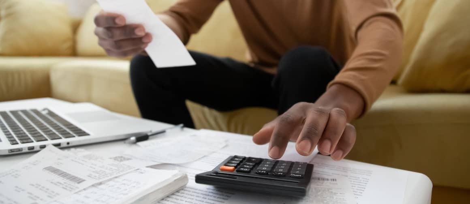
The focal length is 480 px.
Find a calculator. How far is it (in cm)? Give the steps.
Pixel: (260, 175)
Edge pixels: (197, 174), (310, 177)
Span in pixels = sqrt((310 - 197)^2 + (177 - 174)^2) = 113 px
Actual span: about 14.2 cm
Depth = focal length * actual span / span in pixels = 480 * 14.2 / 113 = 60.3 cm
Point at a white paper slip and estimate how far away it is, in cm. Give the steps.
Pixel: (178, 148)
Edge pixels: (125, 154), (225, 144)
Span in pixels = sqrt((225 - 125)^2 + (154 - 144)^2) = 100 px
Actual span: about 16.0 cm
Depth = focal length * actual span / span in pixels = 480 * 16.0 / 100 = 76.8 cm
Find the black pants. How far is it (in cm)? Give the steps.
Pixel: (229, 84)
Edge pixels: (135, 92), (339, 70)
Span in pixels = sqrt((339 - 135)^2 + (92 - 70)^2) = 205 px
Actual span: about 48.3 cm
Depth = focal length * actual span / span in pixels = 480 * 48.3 / 205 = 113.1 cm
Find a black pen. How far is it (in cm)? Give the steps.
Pixel: (150, 134)
Edge pixels: (124, 142), (183, 125)
Span in pixels = sqrt((183 - 124)^2 + (142 - 125)^2) = 61 px
Actual span: about 10.4 cm
Depth = focal length * actual span / span in pixels = 480 * 10.4 / 61 = 81.8 cm
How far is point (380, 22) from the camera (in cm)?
88.9
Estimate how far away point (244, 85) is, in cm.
114.4
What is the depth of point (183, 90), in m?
1.160
